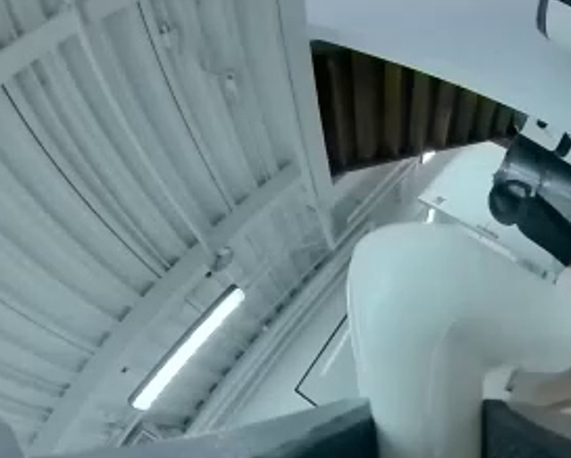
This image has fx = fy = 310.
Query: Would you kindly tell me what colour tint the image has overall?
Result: A cool, bluish-green tint
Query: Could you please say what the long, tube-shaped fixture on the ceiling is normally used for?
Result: Lighting the room
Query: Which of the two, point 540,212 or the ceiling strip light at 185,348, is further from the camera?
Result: The ceiling strip light at 185,348.
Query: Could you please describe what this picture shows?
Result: A tilted, upward view of a ribbed, pale ceiling with a glowing strip light, with a smooth white curved piece of equipment and a black cylindrical part on the right.
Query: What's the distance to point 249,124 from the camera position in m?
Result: 2.36m.
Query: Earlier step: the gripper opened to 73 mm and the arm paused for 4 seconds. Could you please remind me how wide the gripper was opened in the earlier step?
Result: 73 mm
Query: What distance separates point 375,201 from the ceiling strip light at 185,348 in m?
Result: 2.46m.
